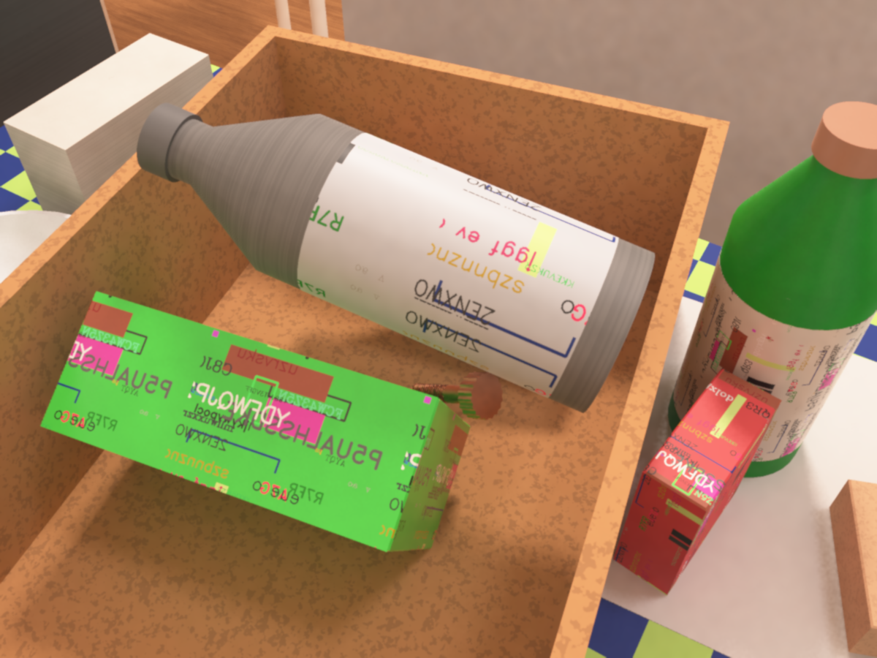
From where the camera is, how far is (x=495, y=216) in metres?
0.316

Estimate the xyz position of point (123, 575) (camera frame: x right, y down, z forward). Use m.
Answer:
(-0.143, 0.112, 0.386)

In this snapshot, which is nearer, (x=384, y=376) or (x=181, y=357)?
(x=181, y=357)

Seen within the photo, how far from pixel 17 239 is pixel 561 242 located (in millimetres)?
355

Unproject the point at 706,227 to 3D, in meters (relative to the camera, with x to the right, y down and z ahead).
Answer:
(0.282, -0.107, 0.895)

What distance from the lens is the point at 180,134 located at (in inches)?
13.51

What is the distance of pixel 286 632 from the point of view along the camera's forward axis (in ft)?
1.208

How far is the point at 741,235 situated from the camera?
34.7 cm

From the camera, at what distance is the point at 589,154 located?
0.456 metres

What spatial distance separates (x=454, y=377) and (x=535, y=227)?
0.163m

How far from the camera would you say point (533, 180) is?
48.2 cm

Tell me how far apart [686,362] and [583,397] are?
11.8cm

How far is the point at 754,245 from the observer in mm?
340

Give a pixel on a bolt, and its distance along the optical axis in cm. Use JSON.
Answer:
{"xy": [469, 394], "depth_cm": 33.7}

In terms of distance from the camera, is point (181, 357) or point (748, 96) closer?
point (181, 357)

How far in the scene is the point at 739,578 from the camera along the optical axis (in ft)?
1.274

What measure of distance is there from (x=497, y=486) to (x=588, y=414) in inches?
2.63

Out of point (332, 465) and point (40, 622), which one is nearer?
point (332, 465)
